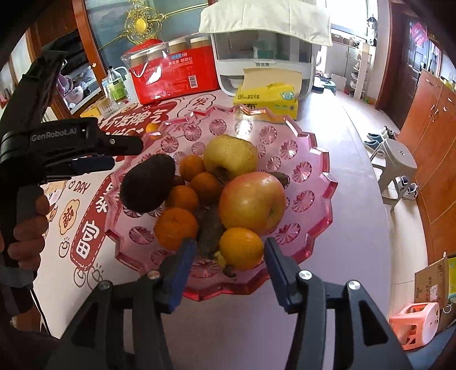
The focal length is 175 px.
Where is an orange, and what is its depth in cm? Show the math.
Location: (241, 247)
Edge pixels: (241, 227), (241, 271)
Apparent span = 271 − 227 = 44 px
Actual span ≈ 3.4 cm
Distance = focal length × actual span ÷ apparent span = 175 × 3.4 ÷ 44 = 13.5 cm
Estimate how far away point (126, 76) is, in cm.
47.7
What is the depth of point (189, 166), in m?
0.232
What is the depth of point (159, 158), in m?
0.195
